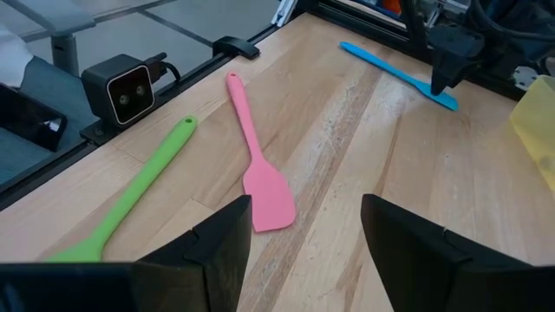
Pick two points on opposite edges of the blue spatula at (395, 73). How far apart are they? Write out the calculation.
True size ≈ 20.6 cm
Edge pixels: (340, 44), (457, 106)
Size in pixels = √((457 − 340)² + (106 − 44)²) = 132 px
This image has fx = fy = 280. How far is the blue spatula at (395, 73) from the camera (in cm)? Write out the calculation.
Depth = focal length × true size ÷ size in pixels = 280 × 20.6 ÷ 132 = 43.7 cm
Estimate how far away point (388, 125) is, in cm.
34.8
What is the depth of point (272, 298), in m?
0.184
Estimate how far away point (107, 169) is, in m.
0.222
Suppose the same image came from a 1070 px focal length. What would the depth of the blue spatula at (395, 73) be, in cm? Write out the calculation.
Depth = focal length × true size ÷ size in pixels = 1070 × 20.6 ÷ 132 = 167.0 cm
